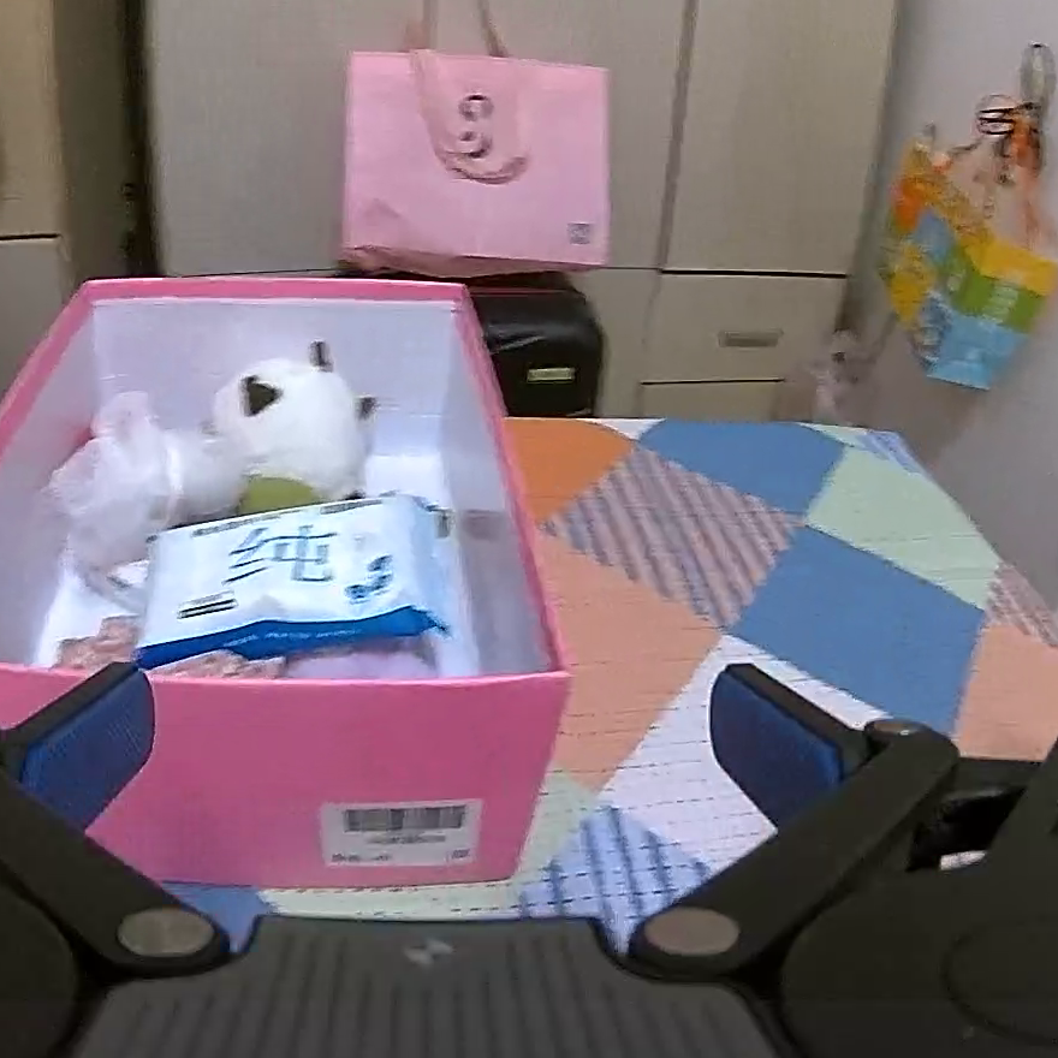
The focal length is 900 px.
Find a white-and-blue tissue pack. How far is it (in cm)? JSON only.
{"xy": [299, 594], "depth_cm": 33.0}
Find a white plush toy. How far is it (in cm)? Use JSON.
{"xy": [293, 438], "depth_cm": 43.9}
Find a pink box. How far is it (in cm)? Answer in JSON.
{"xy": [293, 780], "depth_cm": 25.0}
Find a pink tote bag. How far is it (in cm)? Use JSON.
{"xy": [474, 161], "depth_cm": 101.2}
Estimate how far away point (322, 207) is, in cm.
113.1
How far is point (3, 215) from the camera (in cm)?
117.6
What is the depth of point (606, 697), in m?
0.374
